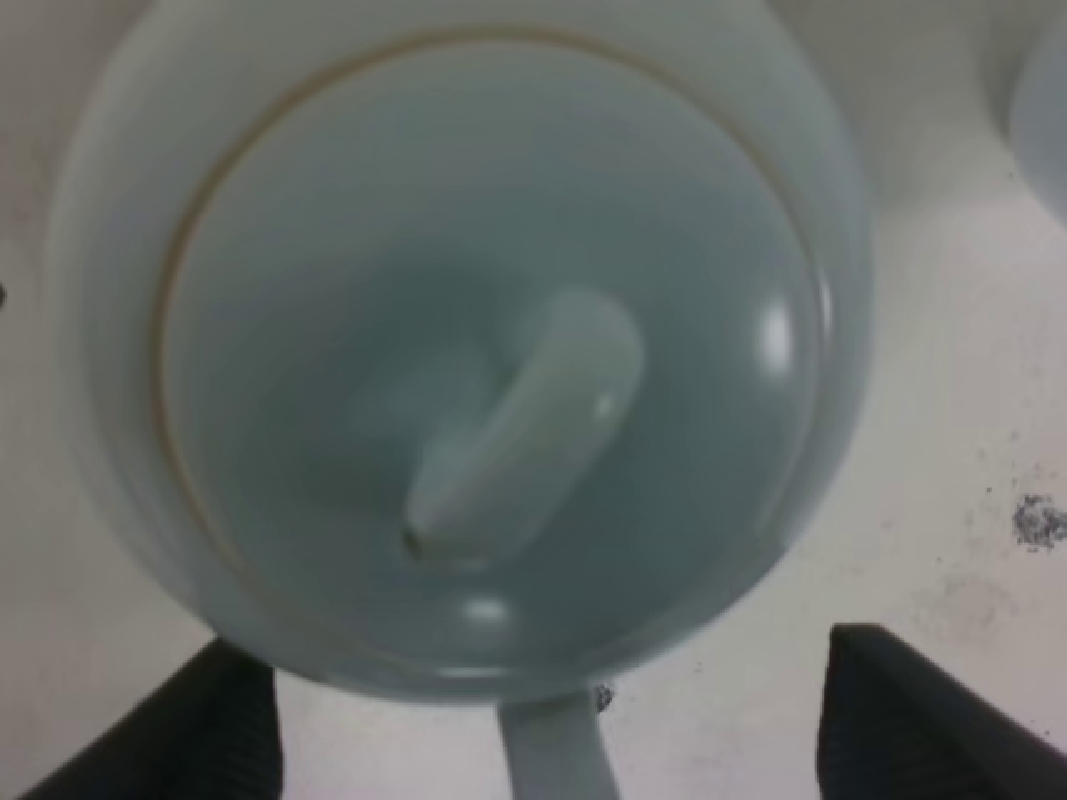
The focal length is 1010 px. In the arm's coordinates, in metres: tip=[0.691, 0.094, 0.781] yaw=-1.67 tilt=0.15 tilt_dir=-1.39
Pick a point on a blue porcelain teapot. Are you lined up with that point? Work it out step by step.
Blue porcelain teapot: pixel (334, 302)
Spot straight below the gripper: (529, 519)
Error right in the image: about -0.024 m
Error up in the image: about 0.055 m
Image right, in the arm's axes = (cos(yaw), sin(yaw)) = (cos(-1.67), sin(-1.67)) = (-0.099, -0.995)
Image up, in the arm's axes = (-sin(yaw), cos(yaw)) = (0.995, -0.099)
Move = error right * image right + error up * image up = -0.024 * (-0.099, -0.995) + 0.055 * (0.995, -0.099) = (0.057, 0.018) m
New position = tip + move = (0.691, 0.094) + (0.057, 0.018) = (0.748, 0.112) m
Length of the move = sqrt(0.057^2 + 0.018^2) = 0.060 m
Lined up (within 0.02 m)? 0.060 >= 0.02, so no
